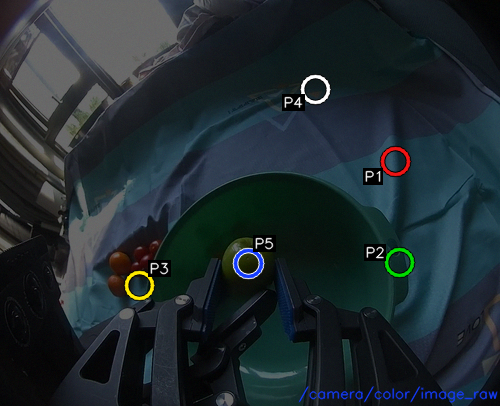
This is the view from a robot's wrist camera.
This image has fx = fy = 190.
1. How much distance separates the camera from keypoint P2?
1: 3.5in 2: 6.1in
1
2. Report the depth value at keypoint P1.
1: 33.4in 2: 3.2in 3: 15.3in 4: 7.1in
4
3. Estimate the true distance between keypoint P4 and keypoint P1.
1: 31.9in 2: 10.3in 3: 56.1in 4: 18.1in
2
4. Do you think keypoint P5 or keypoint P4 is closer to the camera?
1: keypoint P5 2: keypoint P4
1
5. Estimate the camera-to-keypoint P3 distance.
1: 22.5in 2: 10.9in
2
